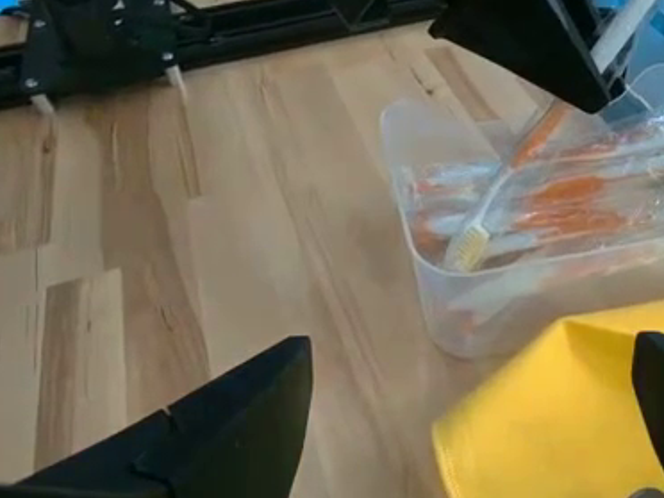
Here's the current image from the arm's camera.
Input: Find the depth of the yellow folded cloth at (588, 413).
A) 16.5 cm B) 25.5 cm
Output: B)
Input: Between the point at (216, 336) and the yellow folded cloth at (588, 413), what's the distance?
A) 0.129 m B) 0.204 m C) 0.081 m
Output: B)
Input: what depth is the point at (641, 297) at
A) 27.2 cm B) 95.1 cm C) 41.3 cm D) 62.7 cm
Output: A)
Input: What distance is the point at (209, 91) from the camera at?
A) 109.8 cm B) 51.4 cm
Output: B)
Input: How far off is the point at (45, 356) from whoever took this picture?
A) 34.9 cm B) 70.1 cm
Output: A)
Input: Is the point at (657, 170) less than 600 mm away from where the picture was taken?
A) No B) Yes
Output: B)
